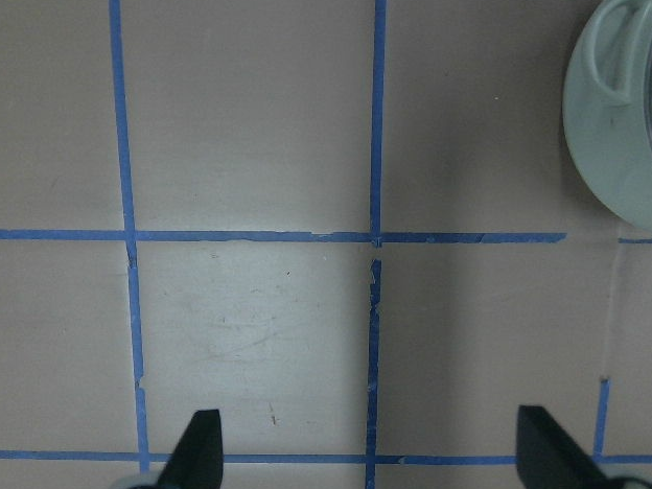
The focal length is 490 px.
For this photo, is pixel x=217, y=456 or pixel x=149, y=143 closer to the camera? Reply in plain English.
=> Pixel x=217, y=456 is in front.
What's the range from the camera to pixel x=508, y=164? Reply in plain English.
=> Maybe 17.5 inches.
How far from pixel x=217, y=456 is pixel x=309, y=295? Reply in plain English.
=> Around 13.1 inches, point to point.
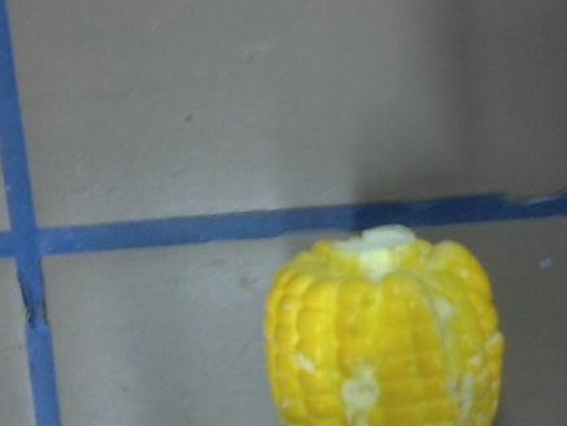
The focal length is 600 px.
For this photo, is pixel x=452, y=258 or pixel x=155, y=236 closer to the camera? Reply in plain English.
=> Pixel x=452, y=258 is in front.
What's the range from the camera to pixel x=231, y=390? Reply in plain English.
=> Maybe 8.8 inches.
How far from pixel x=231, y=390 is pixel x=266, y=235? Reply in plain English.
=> Around 2.3 inches, point to point.
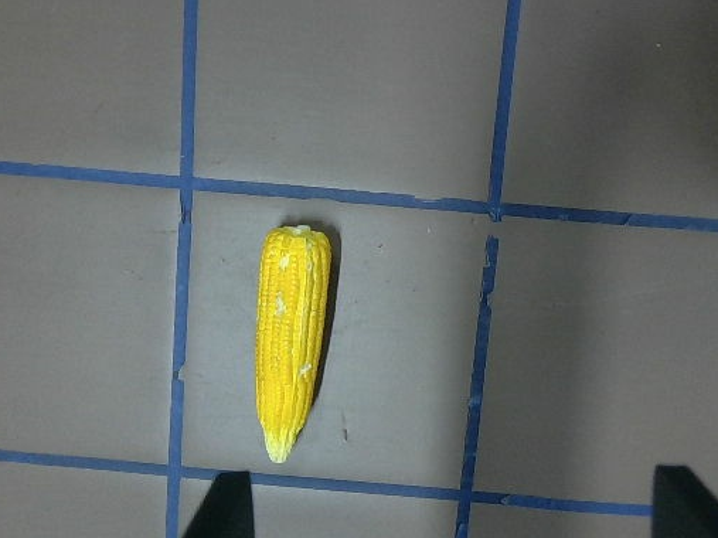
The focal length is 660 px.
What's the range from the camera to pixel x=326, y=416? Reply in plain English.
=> Maybe 20.8 inches.
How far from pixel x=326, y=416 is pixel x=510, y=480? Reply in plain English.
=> Around 6.1 inches, point to point.
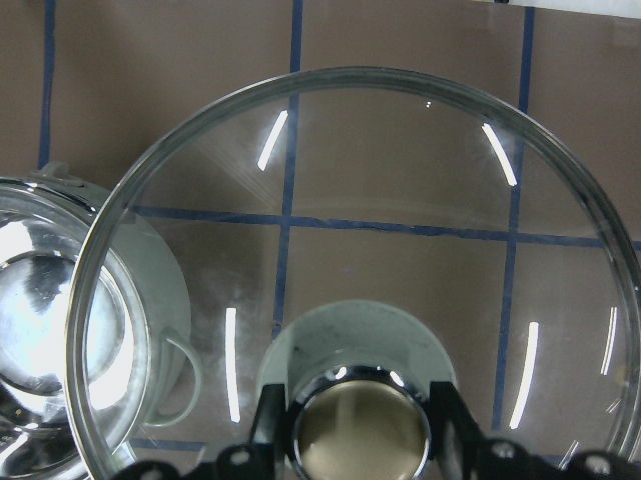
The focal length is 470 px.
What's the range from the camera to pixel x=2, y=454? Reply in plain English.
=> Maybe 15.9 inches.
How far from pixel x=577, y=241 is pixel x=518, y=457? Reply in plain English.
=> Around 16.5 inches, point to point.
